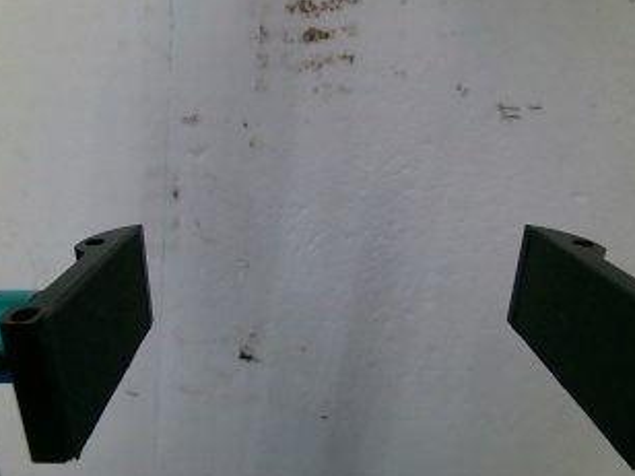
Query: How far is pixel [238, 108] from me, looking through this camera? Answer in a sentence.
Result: Looking through the camera, pixel [238, 108] is about 7.2 inches away.
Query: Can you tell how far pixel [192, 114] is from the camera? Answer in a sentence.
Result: Seen from the camera, pixel [192, 114] lies at a depth of 7.3 inches.
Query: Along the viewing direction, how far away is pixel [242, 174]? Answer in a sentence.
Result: Pixel [242, 174] appears at a camera distance of 7.3 inches.
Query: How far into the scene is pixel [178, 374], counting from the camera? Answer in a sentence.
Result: The depth of pixel [178, 374] is 7.7 inches.
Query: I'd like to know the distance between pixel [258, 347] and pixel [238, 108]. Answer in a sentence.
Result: The Euclidean distance from pixel [258, 347] to pixel [238, 108] measures 4.0 inches.
